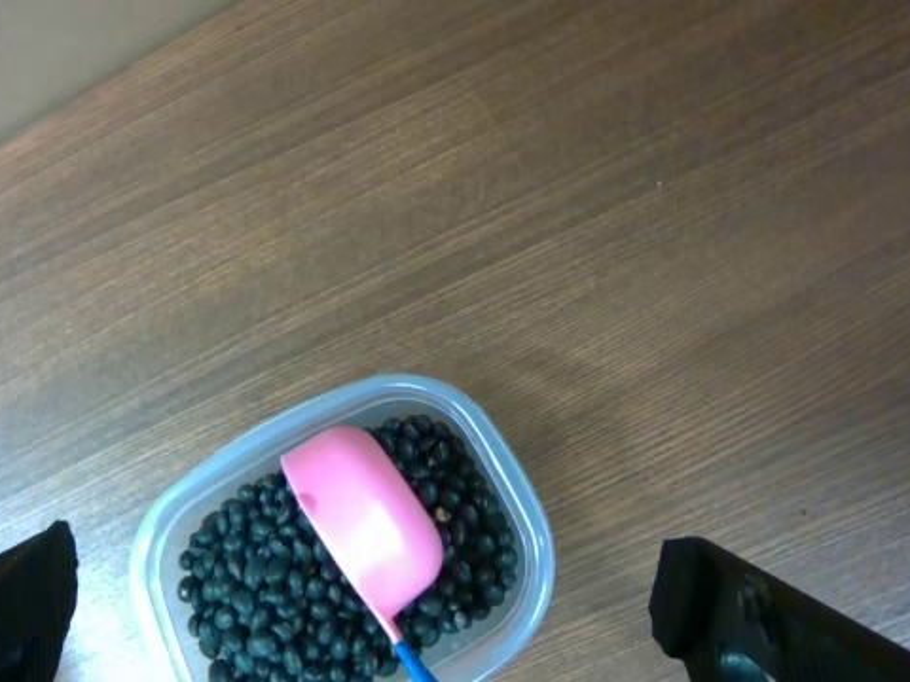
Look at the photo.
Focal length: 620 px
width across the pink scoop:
35 mm
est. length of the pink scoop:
67 mm
